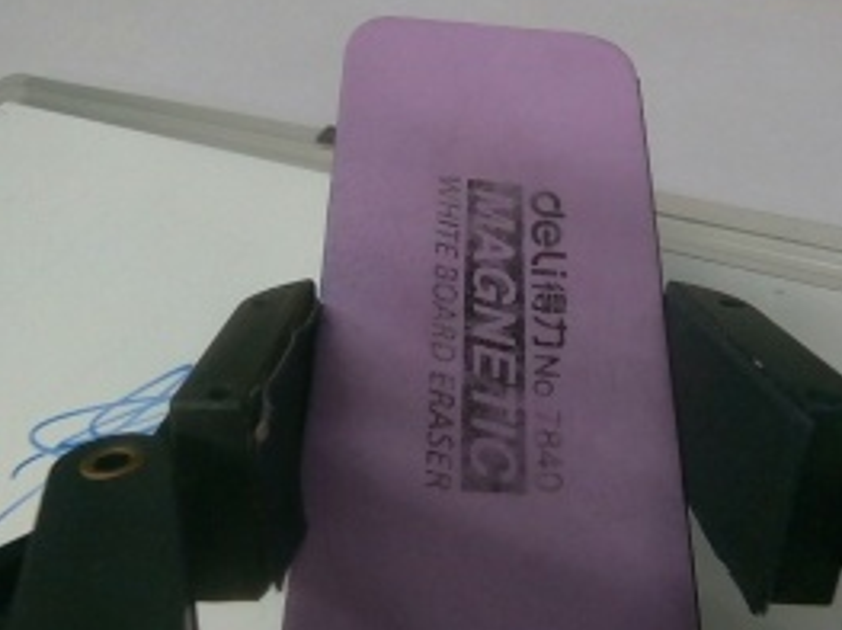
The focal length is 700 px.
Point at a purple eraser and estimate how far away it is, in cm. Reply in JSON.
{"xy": [491, 567], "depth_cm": 8.2}
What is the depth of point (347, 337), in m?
0.093
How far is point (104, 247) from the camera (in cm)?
26.1
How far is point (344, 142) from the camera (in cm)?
10.9
